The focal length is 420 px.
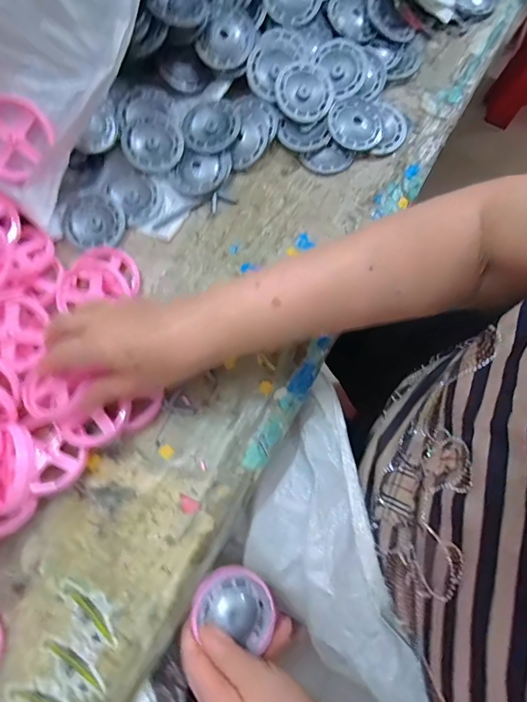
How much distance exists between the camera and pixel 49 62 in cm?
34.9

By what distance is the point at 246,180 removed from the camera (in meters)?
0.419

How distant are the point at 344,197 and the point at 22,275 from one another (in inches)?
12.09

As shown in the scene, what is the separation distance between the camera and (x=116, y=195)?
1.321 feet

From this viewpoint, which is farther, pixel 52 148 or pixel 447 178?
pixel 447 178

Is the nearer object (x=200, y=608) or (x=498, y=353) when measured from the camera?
(x=498, y=353)

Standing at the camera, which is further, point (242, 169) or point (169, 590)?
point (242, 169)

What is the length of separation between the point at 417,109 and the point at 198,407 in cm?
37.0

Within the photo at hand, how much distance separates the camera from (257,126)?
1.344ft

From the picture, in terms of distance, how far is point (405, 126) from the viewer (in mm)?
418

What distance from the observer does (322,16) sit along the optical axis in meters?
0.421

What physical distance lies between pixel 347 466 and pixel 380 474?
0.133 feet

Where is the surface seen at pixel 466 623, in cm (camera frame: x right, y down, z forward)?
(10.0, 13.4, 20.6)

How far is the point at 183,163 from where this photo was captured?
0.412 m

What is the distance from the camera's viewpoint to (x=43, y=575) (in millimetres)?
340

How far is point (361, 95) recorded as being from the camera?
0.428m

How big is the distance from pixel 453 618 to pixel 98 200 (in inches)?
16.66

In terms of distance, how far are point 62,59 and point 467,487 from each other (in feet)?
1.442

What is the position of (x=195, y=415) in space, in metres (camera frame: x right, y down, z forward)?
(-0.059, 0.056, 0.362)

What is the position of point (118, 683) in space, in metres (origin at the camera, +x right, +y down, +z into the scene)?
(-0.112, 0.256, 0.322)

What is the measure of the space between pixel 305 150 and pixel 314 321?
0.709 feet

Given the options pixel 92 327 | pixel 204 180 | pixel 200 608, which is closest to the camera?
pixel 92 327

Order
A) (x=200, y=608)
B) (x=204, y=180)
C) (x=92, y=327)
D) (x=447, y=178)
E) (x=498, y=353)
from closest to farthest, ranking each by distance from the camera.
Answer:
1. (x=498, y=353)
2. (x=92, y=327)
3. (x=200, y=608)
4. (x=204, y=180)
5. (x=447, y=178)
